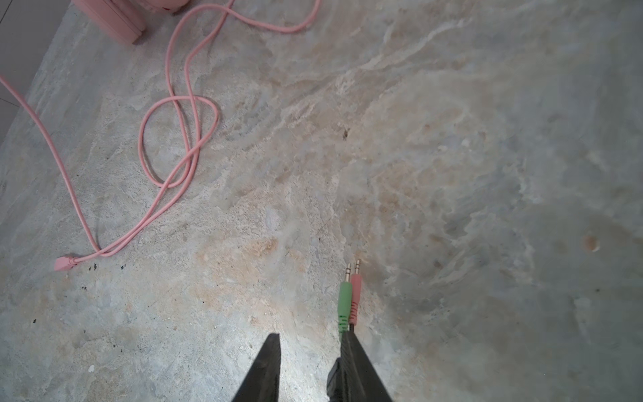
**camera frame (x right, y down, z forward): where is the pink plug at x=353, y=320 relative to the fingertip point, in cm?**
(3.2, 1.8, 6.4)

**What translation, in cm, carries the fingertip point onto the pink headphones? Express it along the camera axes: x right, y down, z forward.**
(-23.4, -28.1, 18.4)

